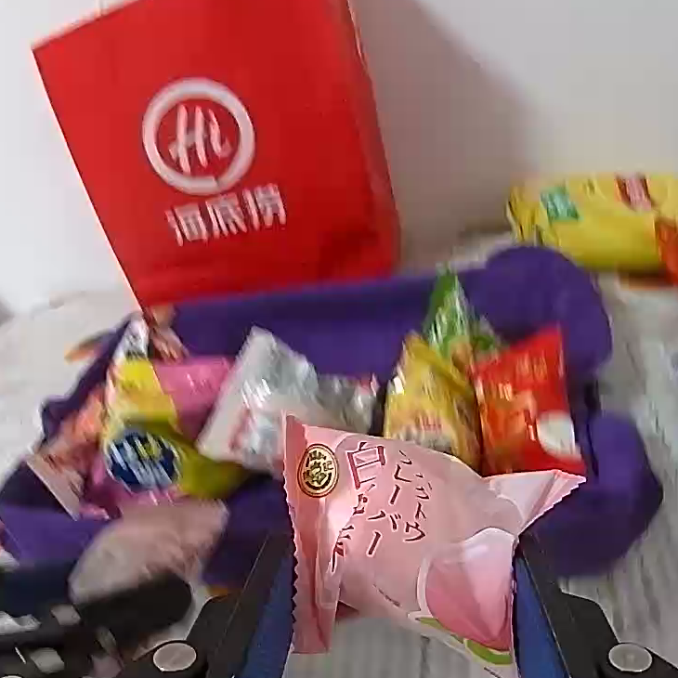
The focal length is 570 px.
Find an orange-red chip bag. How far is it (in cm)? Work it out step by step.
Location: (528, 426)
Opposite edges: (479, 416), (568, 400)
Size in the image = sqrt((568 - 479)^2 + (416 - 400)^2) = 90 px
Actual size: about 4.1 cm
Depth = focal length * actual size / size in the image = 570 * 4.1 / 90 = 26.0 cm
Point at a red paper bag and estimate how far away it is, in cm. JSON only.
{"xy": [213, 108], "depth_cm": 33.9}
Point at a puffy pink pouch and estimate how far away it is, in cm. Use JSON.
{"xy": [403, 535], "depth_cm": 11.2}
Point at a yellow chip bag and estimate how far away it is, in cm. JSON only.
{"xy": [600, 221], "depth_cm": 39.3}
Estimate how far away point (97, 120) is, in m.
0.341
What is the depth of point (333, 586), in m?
0.110
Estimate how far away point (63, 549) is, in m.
0.253
